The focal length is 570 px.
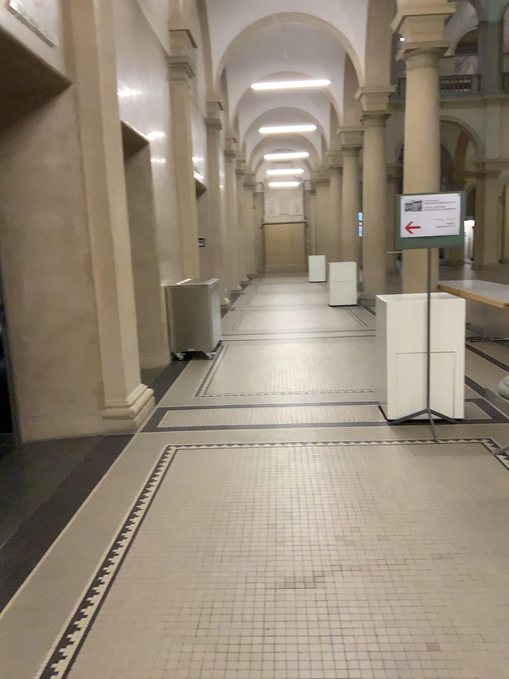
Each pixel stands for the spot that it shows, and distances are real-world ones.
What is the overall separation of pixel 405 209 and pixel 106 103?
2448 millimetres

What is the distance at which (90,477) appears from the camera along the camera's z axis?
3.71 meters

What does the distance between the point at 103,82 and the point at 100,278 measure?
1510 mm

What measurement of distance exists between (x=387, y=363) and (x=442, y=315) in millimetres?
573

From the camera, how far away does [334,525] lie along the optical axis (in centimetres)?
298

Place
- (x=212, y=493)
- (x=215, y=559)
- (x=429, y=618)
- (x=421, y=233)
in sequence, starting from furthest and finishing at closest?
(x=421, y=233)
(x=212, y=493)
(x=215, y=559)
(x=429, y=618)

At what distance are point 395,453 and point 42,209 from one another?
318 cm

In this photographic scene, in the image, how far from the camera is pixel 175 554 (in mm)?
2771

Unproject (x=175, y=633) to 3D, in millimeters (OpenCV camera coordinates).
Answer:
(-314, 1154, 2203)

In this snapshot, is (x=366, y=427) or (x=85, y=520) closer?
(x=85, y=520)

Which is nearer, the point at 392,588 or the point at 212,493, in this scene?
the point at 392,588

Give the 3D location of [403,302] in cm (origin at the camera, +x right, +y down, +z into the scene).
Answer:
(117, -28, 448)

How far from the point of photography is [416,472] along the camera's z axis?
11.8ft

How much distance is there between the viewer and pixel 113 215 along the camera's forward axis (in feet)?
14.7

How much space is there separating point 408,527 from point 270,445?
1476 millimetres

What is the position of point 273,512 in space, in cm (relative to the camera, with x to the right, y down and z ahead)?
(10, 97, 316)

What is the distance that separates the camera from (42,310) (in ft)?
14.5

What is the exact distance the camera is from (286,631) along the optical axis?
2.19m

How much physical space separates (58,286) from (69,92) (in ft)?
4.80

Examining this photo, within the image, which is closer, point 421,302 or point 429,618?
point 429,618

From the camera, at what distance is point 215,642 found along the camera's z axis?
7.04 feet

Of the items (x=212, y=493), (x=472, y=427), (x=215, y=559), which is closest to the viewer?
(x=215, y=559)

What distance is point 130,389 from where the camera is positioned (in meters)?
4.94
